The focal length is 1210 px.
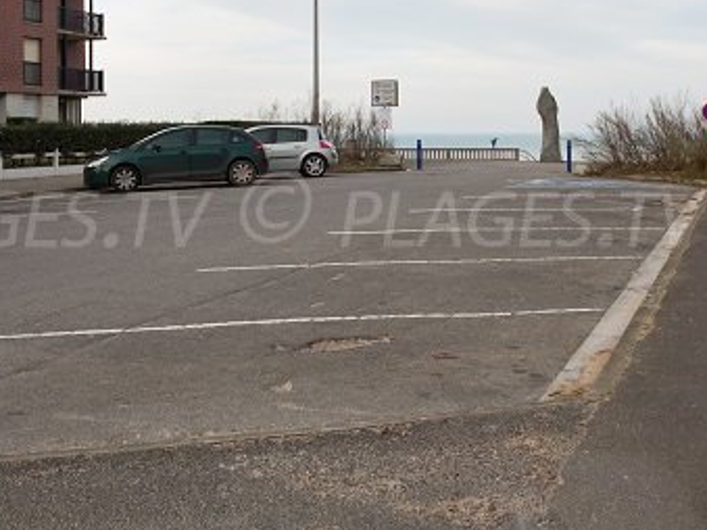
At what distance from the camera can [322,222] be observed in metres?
18.3

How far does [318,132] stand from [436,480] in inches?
1215

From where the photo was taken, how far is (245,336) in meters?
8.52

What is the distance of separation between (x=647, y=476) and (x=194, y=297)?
600cm

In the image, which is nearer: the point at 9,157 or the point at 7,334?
the point at 7,334

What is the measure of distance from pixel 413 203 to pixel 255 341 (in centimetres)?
1432

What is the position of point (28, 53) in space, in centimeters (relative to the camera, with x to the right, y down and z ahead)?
(-1335, -869, 4931)

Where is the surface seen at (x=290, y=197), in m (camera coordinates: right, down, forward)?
(-1.29, -1.40, 24.85)

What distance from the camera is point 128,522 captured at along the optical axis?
4.52m

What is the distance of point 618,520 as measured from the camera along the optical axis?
4537mm

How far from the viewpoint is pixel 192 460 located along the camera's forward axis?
532 centimetres

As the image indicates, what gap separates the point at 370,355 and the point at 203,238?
8.04 meters

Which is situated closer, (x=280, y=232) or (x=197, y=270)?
(x=197, y=270)

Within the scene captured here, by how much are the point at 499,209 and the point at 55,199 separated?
989 centimetres

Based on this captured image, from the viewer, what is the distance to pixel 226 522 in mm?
4528

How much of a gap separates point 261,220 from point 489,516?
1443 cm

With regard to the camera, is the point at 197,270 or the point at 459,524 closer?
the point at 459,524

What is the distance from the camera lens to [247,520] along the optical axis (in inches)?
179

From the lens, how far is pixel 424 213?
19811 millimetres

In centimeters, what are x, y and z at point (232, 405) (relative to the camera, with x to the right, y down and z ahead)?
(-64, 75, 641)

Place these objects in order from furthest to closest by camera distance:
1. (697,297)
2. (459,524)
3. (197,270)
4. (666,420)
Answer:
(197,270)
(697,297)
(666,420)
(459,524)

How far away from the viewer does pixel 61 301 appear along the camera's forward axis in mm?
10201

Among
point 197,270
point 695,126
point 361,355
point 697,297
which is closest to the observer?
point 361,355
